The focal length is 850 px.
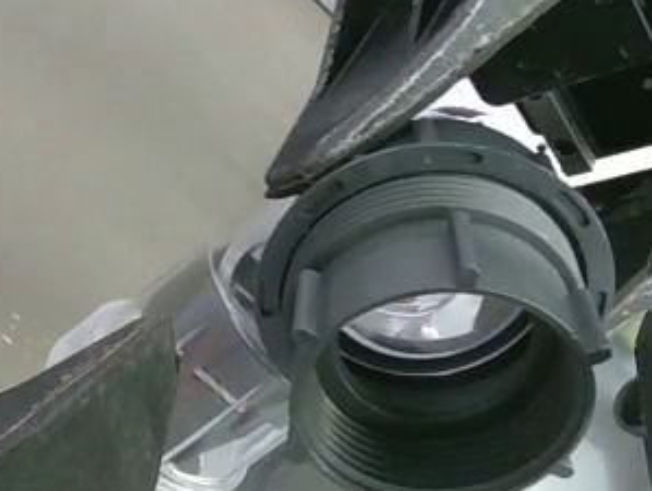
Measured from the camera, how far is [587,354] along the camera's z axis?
0.138 meters

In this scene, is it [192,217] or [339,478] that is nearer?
[339,478]

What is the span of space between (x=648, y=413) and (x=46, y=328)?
0.366m

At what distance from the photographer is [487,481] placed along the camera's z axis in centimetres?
15.4

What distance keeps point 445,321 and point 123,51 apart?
0.446 metres

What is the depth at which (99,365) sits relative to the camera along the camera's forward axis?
0.121 meters

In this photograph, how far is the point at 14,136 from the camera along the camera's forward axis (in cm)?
47.9

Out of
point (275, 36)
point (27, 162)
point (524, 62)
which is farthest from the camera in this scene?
point (275, 36)

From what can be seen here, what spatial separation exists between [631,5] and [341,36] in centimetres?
6.7

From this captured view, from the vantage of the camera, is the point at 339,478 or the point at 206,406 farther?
the point at 206,406

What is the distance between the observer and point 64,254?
47.3cm

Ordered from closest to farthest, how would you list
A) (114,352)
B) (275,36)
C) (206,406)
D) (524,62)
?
(114,352), (206,406), (524,62), (275,36)

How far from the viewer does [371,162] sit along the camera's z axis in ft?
0.488

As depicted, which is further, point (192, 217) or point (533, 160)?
point (192, 217)

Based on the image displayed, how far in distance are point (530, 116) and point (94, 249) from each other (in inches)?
12.52

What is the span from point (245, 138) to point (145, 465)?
1.596 ft

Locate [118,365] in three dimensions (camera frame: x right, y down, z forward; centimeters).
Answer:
(-3.0, 1.7, 12.6)

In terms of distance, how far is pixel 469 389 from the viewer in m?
0.165

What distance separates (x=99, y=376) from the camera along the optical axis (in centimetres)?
11.9

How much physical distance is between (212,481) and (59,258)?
306mm

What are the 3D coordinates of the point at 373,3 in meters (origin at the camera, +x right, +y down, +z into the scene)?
(0.011, -0.055, 0.191)

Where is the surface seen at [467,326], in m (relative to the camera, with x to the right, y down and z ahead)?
(0.028, 0.016, 0.165)

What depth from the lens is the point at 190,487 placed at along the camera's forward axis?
0.622 feet
